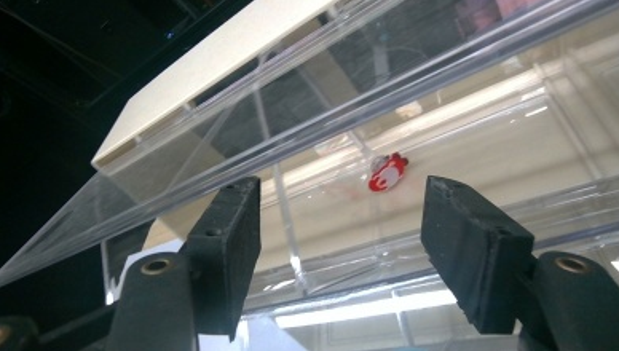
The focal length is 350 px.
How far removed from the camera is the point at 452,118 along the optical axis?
22.4cm

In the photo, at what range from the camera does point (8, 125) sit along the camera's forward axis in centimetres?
94.3

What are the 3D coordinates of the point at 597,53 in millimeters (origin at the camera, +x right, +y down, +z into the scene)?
(157, -66, 188)

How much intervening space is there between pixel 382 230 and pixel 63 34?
1.078 meters

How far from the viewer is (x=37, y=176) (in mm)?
974

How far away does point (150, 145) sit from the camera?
0.180 m

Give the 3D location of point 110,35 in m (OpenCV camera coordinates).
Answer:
(-0.556, -0.391, 0.972)

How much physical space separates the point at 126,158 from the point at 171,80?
55 millimetres

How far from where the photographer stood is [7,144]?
3.071 ft

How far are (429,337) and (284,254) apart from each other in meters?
0.109

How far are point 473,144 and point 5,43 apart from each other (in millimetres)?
1152

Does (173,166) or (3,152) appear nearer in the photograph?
(173,166)

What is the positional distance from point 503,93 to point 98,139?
45.75 inches

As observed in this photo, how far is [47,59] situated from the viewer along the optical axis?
93.7 cm

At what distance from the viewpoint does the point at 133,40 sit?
3.274ft

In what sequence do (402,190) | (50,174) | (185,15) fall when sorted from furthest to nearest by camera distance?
(185,15)
(50,174)
(402,190)

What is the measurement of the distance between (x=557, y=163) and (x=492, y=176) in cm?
3.0

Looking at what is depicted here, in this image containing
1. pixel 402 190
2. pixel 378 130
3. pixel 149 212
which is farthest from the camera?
pixel 378 130

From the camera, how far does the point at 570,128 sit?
177 mm

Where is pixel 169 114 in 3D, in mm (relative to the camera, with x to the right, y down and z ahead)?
(-72, -32, 179)

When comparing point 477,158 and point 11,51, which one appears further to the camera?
point 11,51

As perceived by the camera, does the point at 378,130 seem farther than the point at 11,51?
No

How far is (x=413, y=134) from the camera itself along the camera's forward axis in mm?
235
